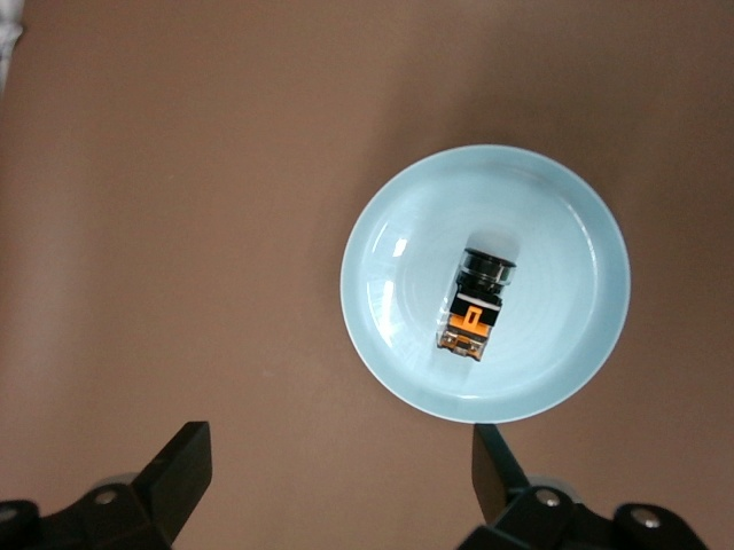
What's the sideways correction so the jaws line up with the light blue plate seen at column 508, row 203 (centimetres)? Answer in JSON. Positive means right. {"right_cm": 10.0}
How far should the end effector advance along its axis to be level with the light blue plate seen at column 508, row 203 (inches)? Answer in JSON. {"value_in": 5.3}
